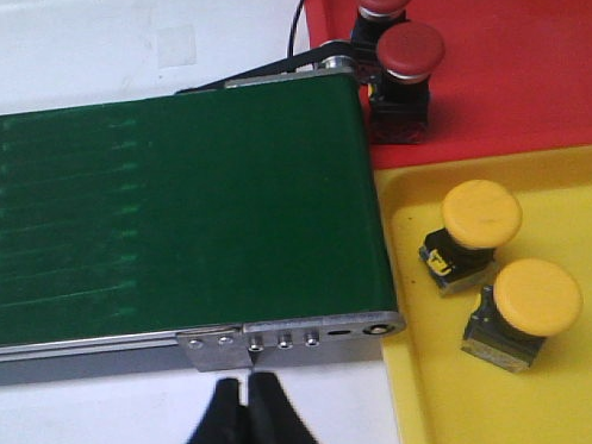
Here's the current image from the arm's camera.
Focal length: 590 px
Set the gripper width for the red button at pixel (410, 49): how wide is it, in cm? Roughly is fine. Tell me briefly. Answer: That'd be about 4 cm.
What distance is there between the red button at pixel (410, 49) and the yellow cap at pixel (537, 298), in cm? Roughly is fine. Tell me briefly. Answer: I get 16 cm.
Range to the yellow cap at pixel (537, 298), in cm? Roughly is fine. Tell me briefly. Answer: 27 cm, roughly.
